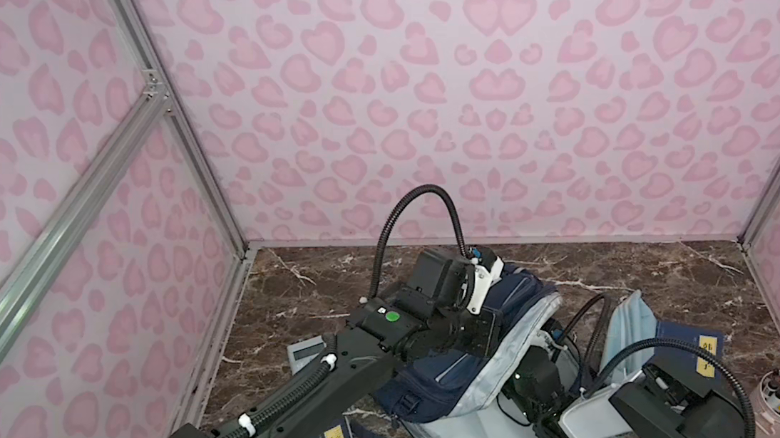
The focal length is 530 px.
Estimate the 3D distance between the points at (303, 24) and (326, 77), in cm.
9.6
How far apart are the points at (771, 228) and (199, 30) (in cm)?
120.8
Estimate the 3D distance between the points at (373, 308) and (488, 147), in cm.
60.0
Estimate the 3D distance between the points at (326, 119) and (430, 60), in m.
0.234
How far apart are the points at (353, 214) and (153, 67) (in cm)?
45.8
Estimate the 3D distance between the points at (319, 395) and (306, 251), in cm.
78.4
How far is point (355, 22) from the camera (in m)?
0.899
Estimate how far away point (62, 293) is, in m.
0.757
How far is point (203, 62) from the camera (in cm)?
94.1
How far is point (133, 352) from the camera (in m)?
0.908
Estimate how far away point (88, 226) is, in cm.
74.4
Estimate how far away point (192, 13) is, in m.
0.876
